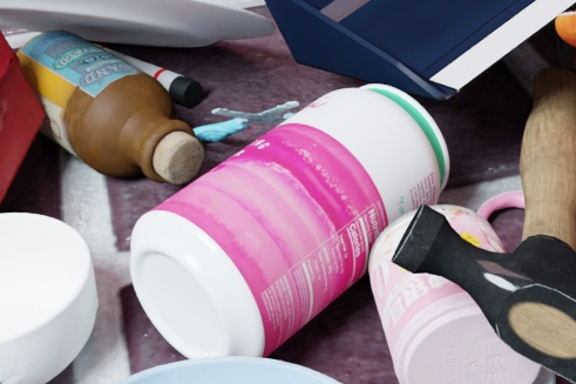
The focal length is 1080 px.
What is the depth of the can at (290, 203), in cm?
54.7
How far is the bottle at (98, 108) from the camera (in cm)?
67.2
